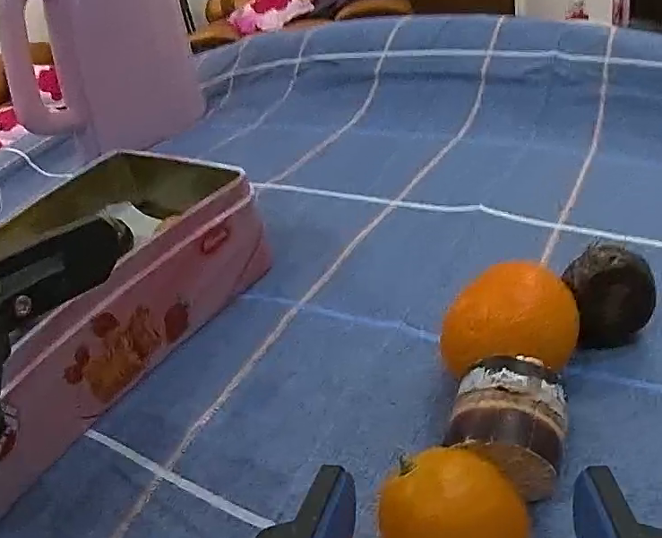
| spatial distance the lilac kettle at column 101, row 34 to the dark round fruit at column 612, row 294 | 0.46 m |
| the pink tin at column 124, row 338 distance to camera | 0.21 m |
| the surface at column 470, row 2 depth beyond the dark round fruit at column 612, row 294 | 3.81 m |
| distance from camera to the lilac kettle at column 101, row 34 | 0.43 m |
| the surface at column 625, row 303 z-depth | 0.17 m |
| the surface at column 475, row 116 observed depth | 0.37 m |
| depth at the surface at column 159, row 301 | 0.22 m |
